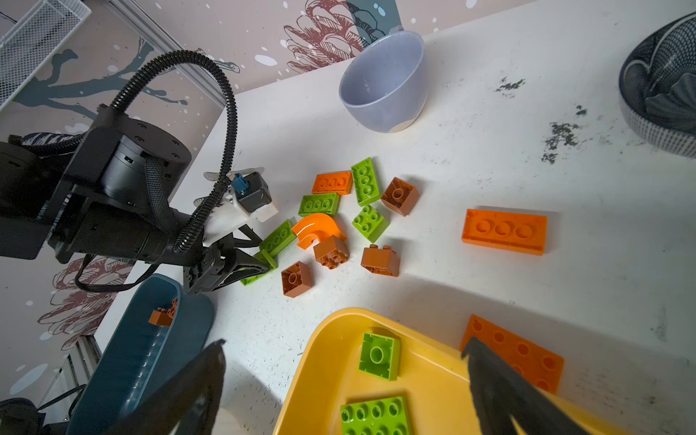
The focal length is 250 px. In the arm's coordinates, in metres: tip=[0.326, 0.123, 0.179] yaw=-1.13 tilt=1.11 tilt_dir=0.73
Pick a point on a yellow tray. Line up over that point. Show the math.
Yellow tray: at (330, 384)
Spot straight below the gripper: (437, 367)
Offset right in the image ≈ -0.100 m
Offset up in the image ≈ -0.011 m
Image right, in the arm's axes = (cos(yaw), sin(yaw)) = (cos(-1.13), sin(-1.13)) = (0.427, -0.904)
Image up, in the arm's axes = (-sin(yaw), cos(yaw)) = (0.904, 0.427)
Move = offset right · image right + offset up · image up = -0.100 · (0.427, -0.904) + (-0.011) · (0.904, 0.427) = (-0.053, 0.086) m
Goal = tip + move = (0.326, 0.123) + (-0.053, 0.086) = (0.273, 0.209) m
Length of the move = √((-0.053)² + 0.086²) = 0.101 m
Lined up before the move (within 0.02 m)? 0.101 ≥ 0.02, so no
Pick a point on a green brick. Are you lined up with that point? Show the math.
Green brick: at (380, 351)
Spot straight below the gripper: (437, 367)
Offset right in the image ≈ -0.045 m
Offset up in the image ≈ 0.014 m
Image right, in the arm's axes = (cos(yaw), sin(yaw)) = (cos(-1.13), sin(-1.13)) = (0.427, -0.904)
Image up, in the arm's axes = (-sin(yaw), cos(yaw)) = (0.904, 0.427)
Move = offset right · image right + offset up · image up = -0.045 · (0.427, -0.904) + 0.014 · (0.904, 0.427) = (-0.007, 0.047) m
Goal = tip + move = (0.326, 0.123) + (-0.007, 0.047) = (0.319, 0.170) m
Length of the move = √((-0.007)² + 0.047²) = 0.048 m
Lined up (within 0.02 m)? 0.048 ≥ 0.02, so no
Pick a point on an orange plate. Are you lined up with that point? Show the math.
Orange plate: at (513, 231)
Spot straight below the gripper: (437, 367)
Offset right in the image ≈ 0.088 m
Offset up in the image ≈ 0.097 m
Image right, in the arm's axes = (cos(yaw), sin(yaw)) = (cos(-1.13), sin(-1.13)) = (0.427, -0.904)
Image up, in the arm's axes = (-sin(yaw), cos(yaw)) = (0.904, 0.427)
Move = offset right · image right + offset up · image up = 0.088 · (0.427, -0.904) + 0.097 · (0.904, 0.427) = (0.125, -0.038) m
Goal = tip + move = (0.326, 0.123) + (0.125, -0.038) = (0.451, 0.085) m
Length of the move = √(0.125² + (-0.038)²) = 0.131 m
Lined up (within 0.02 m)? 0.131 ≥ 0.02, so no
